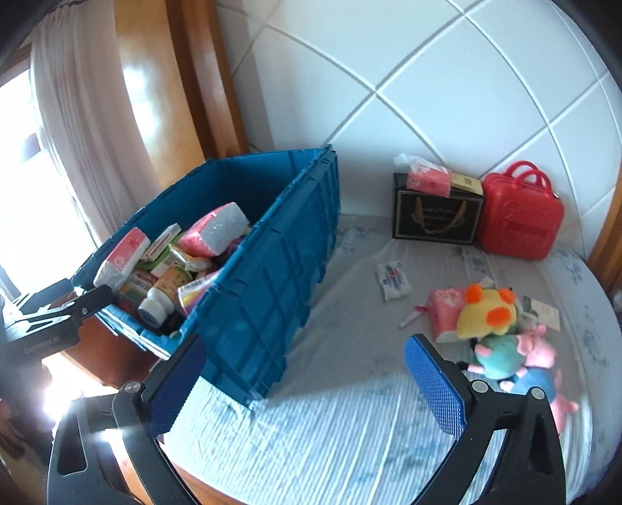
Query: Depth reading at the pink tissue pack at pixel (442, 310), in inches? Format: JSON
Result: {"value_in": 17.4}
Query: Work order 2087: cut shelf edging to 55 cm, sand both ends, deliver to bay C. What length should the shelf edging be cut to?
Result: The shelf edging should be cut to 55 cm.
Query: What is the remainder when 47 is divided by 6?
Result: The remainder is 5.
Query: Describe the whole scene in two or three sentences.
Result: A blue plastic crate holding bottles and packets sits on a pale, patterned covered surface beside a curtained window. To the right are a black box with a pink packet on top, a red case with a handle, and a cluster of small colourful plush toys. Black gripper fingers with blue pads reach in from the bottom of the picture.
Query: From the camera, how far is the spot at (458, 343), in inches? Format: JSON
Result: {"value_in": 16.7}
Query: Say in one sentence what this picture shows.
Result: It shows a gripper's view of a blue crate of assorted packaged goods next to plush toys, a black box and a red case against a white padded-looking wall.
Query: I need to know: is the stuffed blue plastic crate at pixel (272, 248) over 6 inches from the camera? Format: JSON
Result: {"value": true}
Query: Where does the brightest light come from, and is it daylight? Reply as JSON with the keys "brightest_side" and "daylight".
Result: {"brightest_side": "left", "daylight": true}
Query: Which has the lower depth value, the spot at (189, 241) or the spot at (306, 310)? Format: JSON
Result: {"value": "spot at (189, 241)"}
